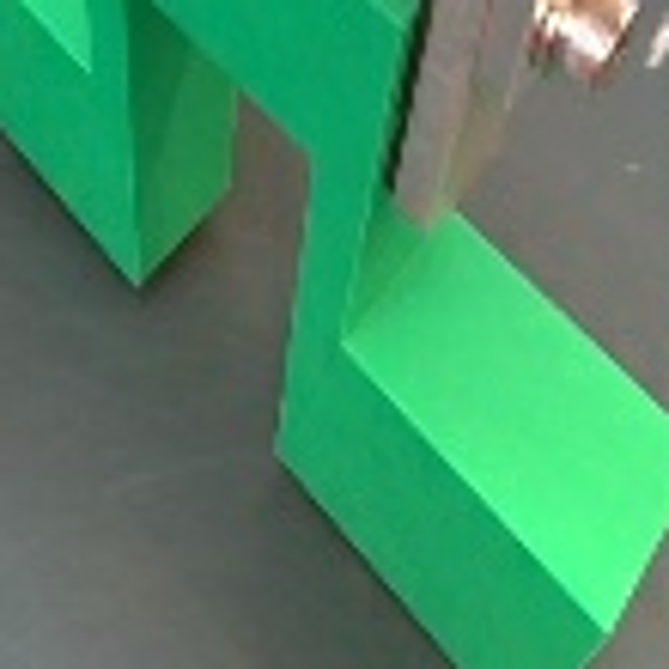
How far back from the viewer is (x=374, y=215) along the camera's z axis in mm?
150

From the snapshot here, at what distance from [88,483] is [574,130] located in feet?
0.451

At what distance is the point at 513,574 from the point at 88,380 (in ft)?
0.308

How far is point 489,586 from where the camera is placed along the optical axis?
17.6 centimetres

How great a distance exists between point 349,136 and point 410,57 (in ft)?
0.050

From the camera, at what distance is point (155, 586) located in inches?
7.43

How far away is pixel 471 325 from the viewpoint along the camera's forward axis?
178 millimetres

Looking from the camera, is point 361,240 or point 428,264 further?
point 428,264

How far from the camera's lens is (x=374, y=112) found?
133 millimetres

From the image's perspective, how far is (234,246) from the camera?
0.737 feet

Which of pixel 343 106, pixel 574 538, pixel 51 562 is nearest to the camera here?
pixel 343 106

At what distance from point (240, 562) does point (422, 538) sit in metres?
0.036

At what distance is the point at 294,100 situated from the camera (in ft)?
0.477

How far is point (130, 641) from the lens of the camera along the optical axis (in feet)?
0.604

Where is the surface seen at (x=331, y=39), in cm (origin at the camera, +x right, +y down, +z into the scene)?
(0.0, -3.1, 13.2)

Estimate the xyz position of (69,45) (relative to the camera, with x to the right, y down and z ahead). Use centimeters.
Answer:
(-5.6, -4.5, 19.2)

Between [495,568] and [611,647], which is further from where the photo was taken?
[611,647]

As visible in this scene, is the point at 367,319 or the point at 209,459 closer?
the point at 367,319

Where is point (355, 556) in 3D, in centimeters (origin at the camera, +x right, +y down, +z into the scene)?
(0.4, 3.2, 19.5)

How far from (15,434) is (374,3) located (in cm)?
11.6

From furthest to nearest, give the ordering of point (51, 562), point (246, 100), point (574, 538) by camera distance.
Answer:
point (246, 100) > point (51, 562) > point (574, 538)

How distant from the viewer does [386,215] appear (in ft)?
0.509
